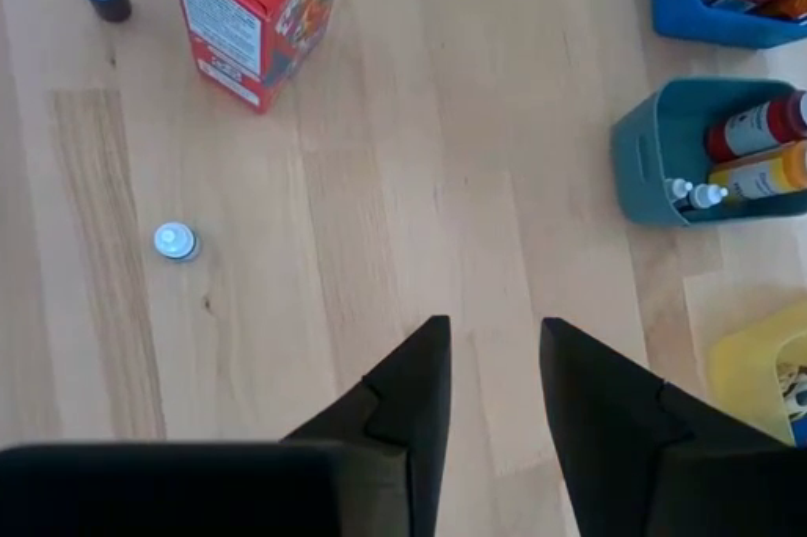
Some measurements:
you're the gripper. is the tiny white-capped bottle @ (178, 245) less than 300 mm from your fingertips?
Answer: yes
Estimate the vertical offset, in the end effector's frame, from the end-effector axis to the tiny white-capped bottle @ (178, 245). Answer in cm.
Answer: The gripper should go 3.0 cm down.
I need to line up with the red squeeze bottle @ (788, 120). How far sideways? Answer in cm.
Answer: Best guess: 22.9 cm to the right.
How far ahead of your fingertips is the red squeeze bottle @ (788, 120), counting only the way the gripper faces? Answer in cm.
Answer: Around 27.8 cm to go.
